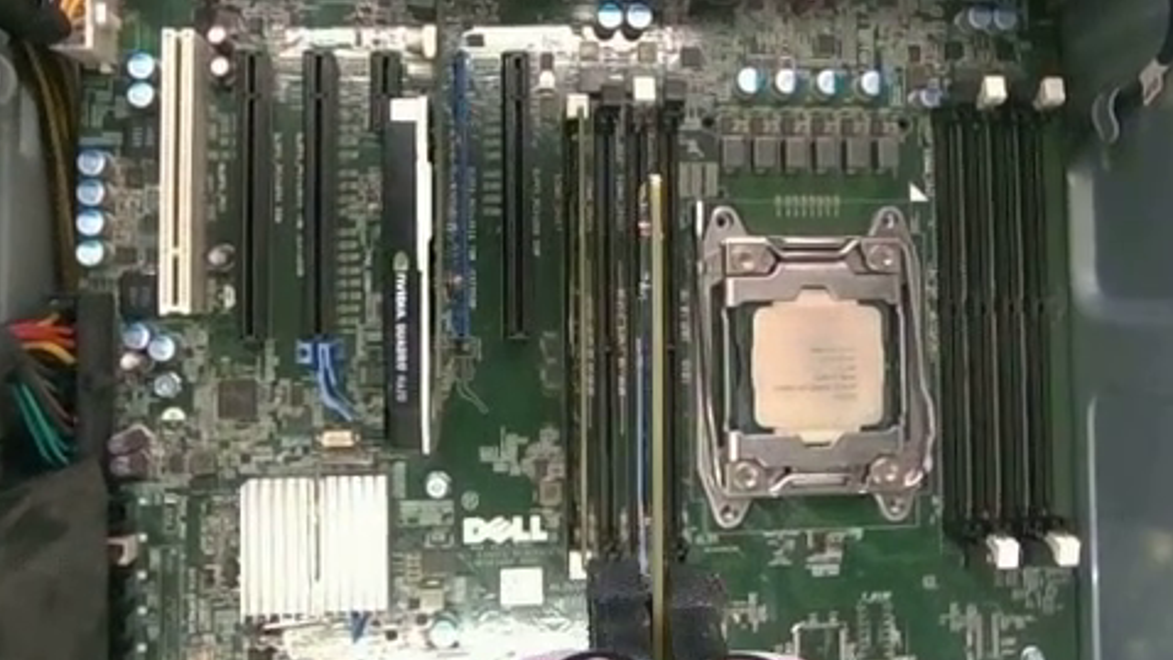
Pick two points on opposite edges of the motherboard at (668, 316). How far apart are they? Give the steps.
Actual span ~ 30.4 cm
Opposite edges: (122, 358), (1064, 287)
Apparent span = sqrt((1064 - 122)**2 + (358 - 287)**2) = 945 px
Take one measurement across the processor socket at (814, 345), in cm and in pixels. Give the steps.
Actual span ~ 8.2 cm
Opposite edges: (814, 239), (814, 494)
Apparent span = 494 - 239 = 255 px
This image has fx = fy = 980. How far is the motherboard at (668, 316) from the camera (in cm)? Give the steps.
Distance from the camera = focal length * actual span / apparent span = 980 * 30.4 / 945 = 31.5 cm
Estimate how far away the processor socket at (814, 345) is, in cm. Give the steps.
Distance from the camera = focal length * actual span / apparent span = 980 * 8.2 / 255 = 31.5 cm
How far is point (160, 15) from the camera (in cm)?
30.5
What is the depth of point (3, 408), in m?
0.25
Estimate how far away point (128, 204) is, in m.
0.30
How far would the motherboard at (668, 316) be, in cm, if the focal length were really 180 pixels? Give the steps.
Distance from the camera = focal length * actual span / apparent span = 180 * 30.4 / 945 = 5.8 cm
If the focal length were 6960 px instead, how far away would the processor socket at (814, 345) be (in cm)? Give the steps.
Distance from the camera = focal length * actual span / apparent span = 6960 * 8.2 / 255 = 223.8 cm
